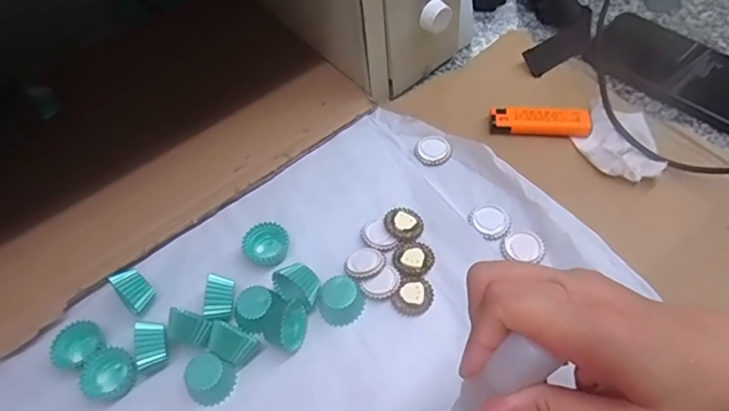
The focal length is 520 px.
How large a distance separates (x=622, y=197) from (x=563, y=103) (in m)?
0.116

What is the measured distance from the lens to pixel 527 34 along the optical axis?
515 mm

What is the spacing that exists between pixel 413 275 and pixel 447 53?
0.236 meters

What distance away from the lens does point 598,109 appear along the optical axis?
17.11 inches

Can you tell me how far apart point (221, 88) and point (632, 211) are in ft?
1.319

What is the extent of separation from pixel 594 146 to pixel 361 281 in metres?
0.216

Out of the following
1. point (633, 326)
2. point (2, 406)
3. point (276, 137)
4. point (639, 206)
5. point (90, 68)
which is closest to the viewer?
point (633, 326)

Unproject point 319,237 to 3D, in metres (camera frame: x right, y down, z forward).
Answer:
(-0.034, 0.024, 0.389)

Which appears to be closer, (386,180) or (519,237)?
(519,237)

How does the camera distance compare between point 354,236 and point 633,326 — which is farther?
point 354,236

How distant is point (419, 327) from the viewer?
343 millimetres

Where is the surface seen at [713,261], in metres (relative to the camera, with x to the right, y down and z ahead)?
(0.246, 0.039, 0.366)

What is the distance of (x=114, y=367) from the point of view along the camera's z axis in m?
0.343

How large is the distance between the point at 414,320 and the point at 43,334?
260 mm

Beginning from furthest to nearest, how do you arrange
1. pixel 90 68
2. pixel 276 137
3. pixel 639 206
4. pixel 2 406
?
pixel 90 68 → pixel 276 137 → pixel 639 206 → pixel 2 406

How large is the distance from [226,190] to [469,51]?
0.277 meters

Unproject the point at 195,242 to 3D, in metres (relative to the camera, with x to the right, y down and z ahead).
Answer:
(-0.129, 0.028, 0.397)

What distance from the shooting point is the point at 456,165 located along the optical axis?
0.413m

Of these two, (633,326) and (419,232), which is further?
(419,232)

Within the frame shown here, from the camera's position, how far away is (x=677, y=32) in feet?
1.648

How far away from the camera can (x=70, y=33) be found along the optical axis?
1.638 feet

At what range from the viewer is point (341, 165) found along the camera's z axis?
425mm

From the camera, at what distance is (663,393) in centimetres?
18.3
